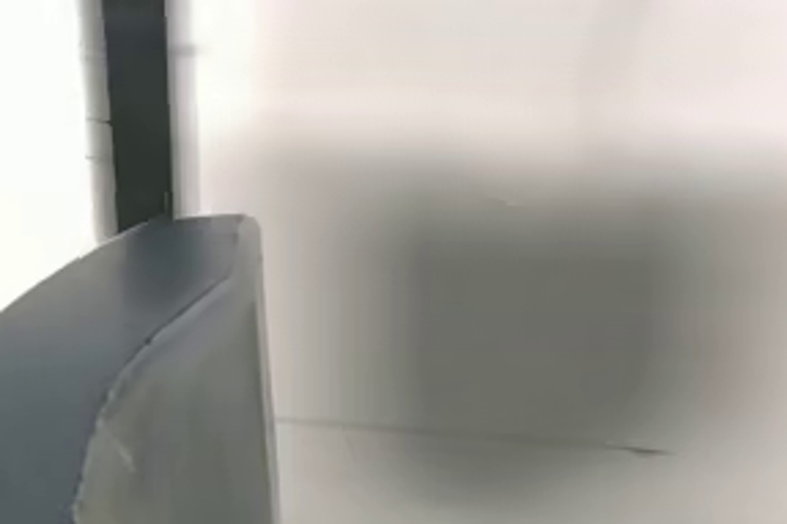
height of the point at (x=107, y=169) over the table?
0.0 in

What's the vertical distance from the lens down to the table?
9.0 in

